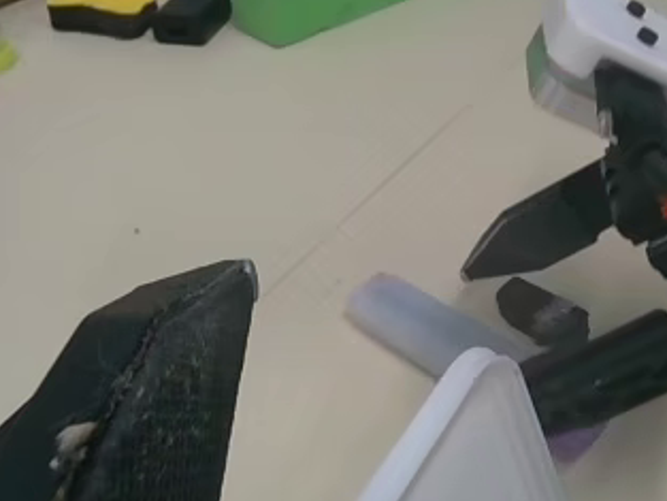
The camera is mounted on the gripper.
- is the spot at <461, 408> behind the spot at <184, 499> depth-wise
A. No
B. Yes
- B
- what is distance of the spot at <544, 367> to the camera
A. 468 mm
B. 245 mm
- B
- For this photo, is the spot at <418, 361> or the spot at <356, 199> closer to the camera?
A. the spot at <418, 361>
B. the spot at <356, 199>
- A
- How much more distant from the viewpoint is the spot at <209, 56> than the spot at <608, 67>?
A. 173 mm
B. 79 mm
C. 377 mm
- C
